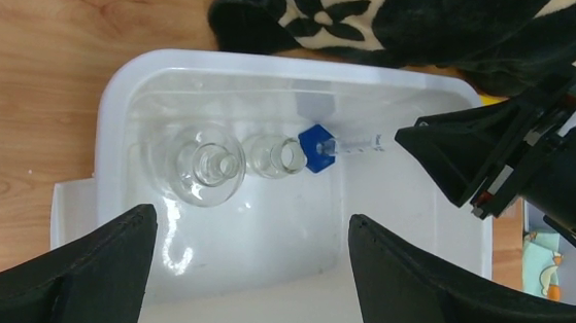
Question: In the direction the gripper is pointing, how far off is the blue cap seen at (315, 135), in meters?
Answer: 0.262

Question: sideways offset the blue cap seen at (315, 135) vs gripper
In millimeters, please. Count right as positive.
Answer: +70

